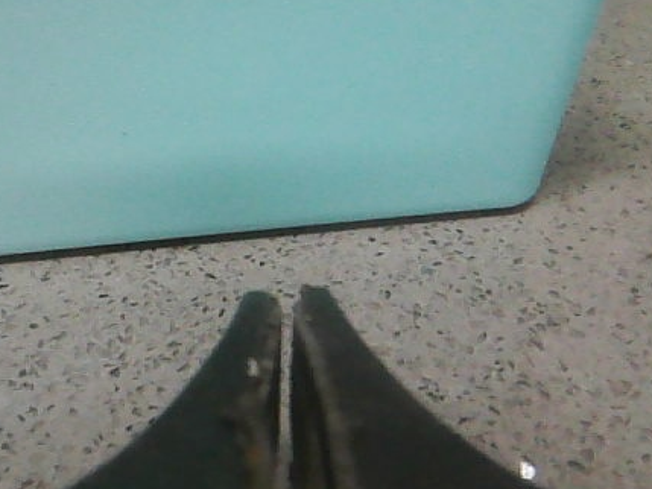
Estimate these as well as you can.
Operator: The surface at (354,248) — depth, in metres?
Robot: 0.205 metres
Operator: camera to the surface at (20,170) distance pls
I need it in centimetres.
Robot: 17.4 centimetres
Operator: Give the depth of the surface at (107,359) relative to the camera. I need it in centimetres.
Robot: 17.5 centimetres
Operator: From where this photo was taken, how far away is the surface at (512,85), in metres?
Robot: 0.183 metres
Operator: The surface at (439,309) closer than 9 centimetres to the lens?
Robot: no
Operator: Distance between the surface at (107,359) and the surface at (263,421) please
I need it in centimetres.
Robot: 10.8 centimetres
